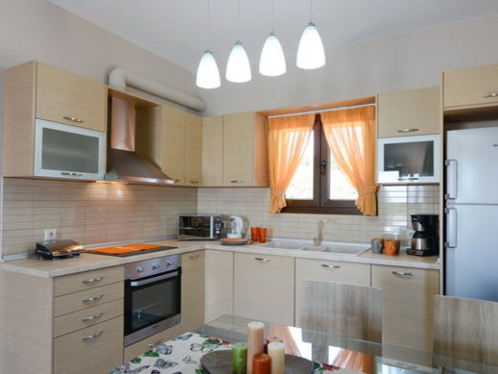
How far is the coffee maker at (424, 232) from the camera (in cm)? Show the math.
Opposite edges: (422, 214), (422, 256)
True size ≈ 32.8 cm
Apparent size = 256 − 214 = 42 px
Focal length ≈ 340 px
Distance from the camera = focal length × true size ÷ apparent size = 340 × 32.8 ÷ 42 = 265.5 cm
